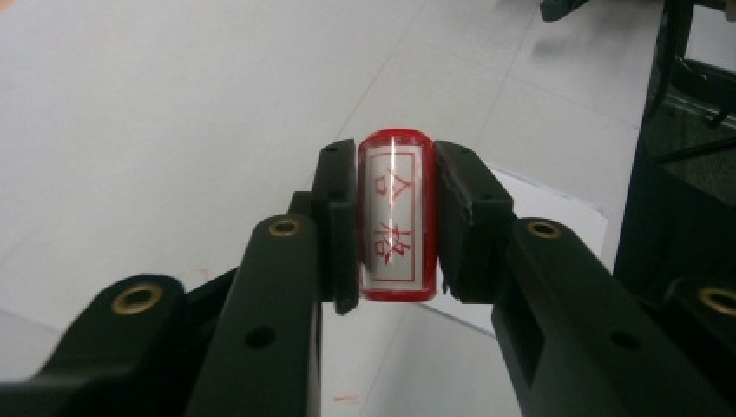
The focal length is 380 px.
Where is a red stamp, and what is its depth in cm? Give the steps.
Pixel: (396, 212)
Endpoints: (397, 129), (397, 301)
Apparent size = 301 - 129 = 172 px
Physical size ≈ 4.8 cm
Distance from the camera = focal length * physical size / apparent size = 380 * 4.8 / 172 = 10.6 cm
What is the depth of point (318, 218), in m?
0.086
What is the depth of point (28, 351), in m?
0.199
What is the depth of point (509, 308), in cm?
8.0
